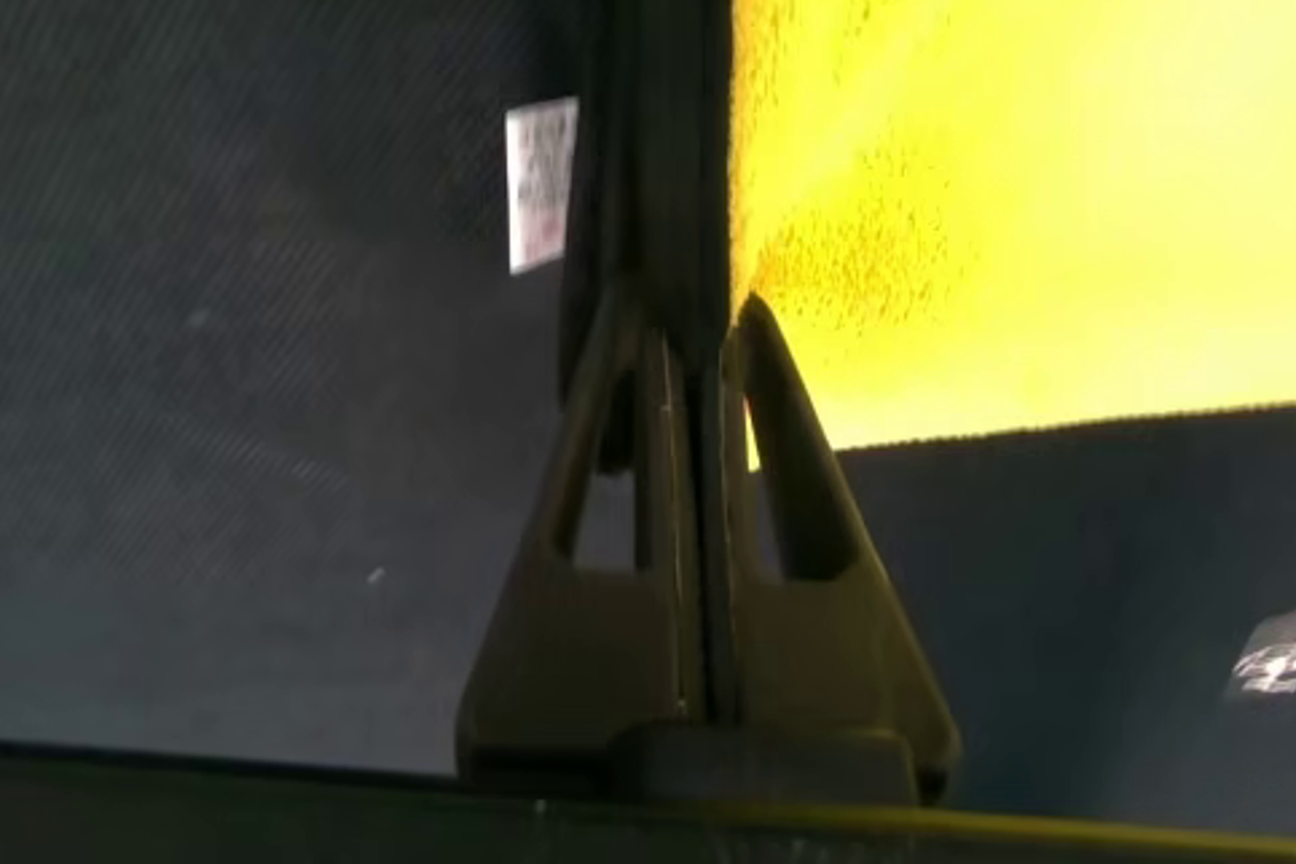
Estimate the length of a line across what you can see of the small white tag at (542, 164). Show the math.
Actual size ≈ 2.8 cm
Opposite edges: (542, 103), (542, 264)
Size in the image = 264 − 103 = 161 px
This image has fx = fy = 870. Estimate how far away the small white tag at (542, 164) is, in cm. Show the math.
Distance = focal length × actual size / size in the image = 870 × 2.8 / 161 = 15.1 cm
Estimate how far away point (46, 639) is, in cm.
19.6
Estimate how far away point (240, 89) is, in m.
0.137
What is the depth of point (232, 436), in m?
0.170
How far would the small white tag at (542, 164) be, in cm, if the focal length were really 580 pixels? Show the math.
Distance = focal length × actual size / size in the image = 580 × 2.8 / 161 = 10.1 cm
